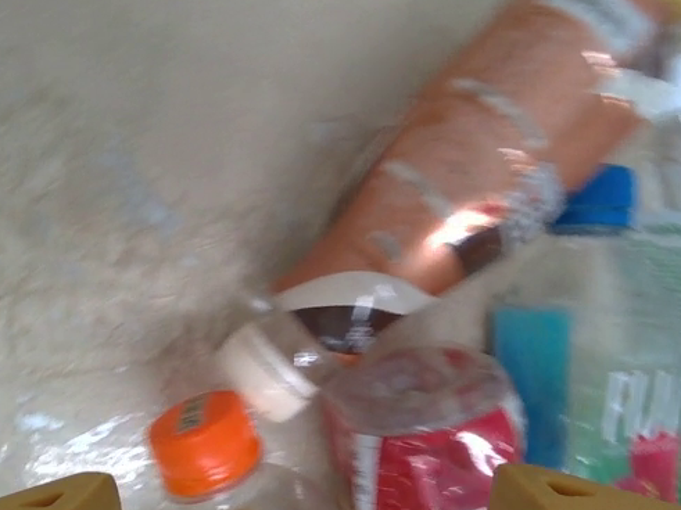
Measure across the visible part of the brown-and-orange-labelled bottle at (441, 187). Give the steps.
Actual size ≈ 4.7 cm
Edges: (393, 143), (511, 250)
Size in the image = √((511 - 393)² + (250 - 143)²) = 159 px
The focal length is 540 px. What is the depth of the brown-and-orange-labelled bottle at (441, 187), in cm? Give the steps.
Distance = focal length × actual size / size in the image = 540 × 4.7 / 159 = 16.0 cm
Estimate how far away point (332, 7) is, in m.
0.185
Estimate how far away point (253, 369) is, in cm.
16.4
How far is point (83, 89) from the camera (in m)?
0.164
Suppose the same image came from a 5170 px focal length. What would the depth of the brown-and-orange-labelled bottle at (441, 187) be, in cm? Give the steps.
Distance = focal length × actual size / size in the image = 5170 × 4.7 / 159 = 152.8 cm
